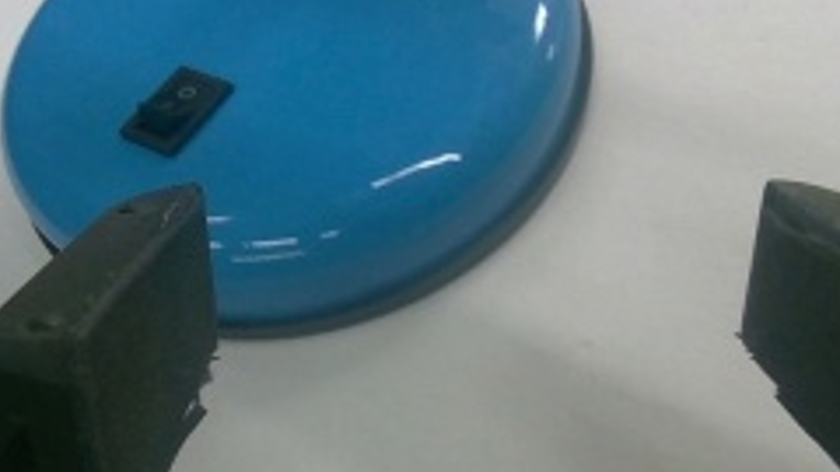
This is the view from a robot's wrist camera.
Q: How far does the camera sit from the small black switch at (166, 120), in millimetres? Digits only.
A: 160
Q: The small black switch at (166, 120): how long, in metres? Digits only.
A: 0.022
